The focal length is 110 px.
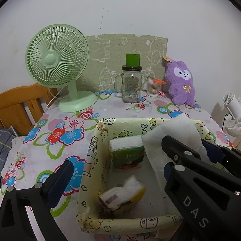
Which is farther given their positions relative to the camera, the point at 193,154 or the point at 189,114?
the point at 189,114

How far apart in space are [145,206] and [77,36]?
420 mm

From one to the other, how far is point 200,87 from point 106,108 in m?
0.558

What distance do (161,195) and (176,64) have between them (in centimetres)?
51.6

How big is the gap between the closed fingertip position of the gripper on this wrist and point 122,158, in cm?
4.4

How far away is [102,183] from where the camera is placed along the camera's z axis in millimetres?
145

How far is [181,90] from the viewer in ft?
1.346

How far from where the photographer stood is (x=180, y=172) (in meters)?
0.052

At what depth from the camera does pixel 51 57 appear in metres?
0.239

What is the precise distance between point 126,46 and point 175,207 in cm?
56.7

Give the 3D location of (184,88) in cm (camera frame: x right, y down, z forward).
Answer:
(26.2, -13.6, 40.7)

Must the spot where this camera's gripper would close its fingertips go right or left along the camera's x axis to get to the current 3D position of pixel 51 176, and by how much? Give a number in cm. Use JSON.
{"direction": "left", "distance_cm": 5.5}

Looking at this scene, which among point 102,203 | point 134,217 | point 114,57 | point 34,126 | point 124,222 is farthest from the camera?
point 114,57

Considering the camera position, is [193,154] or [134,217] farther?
[134,217]

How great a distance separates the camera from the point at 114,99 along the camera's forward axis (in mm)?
468

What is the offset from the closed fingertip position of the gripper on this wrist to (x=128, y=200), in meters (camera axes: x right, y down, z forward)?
(0.011, 0.037, -0.031)

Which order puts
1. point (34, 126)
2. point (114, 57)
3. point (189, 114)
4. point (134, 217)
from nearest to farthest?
point (134, 217) → point (34, 126) → point (189, 114) → point (114, 57)

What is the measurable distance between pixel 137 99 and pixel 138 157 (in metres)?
0.293

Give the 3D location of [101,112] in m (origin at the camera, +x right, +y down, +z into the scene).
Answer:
(-0.065, -0.026, 0.387)

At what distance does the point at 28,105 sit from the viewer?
1.745 ft

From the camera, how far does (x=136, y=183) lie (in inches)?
4.46

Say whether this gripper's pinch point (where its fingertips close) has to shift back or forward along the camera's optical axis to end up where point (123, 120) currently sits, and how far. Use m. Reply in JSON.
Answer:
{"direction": "forward", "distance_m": 0.055}

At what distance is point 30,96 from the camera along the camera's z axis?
0.493 m

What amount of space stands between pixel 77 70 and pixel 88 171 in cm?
30.4

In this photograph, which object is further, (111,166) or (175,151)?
(111,166)

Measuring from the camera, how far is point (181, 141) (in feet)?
0.352

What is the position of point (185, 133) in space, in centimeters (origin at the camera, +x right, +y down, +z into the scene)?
(7.0, 1.3, 10.9)
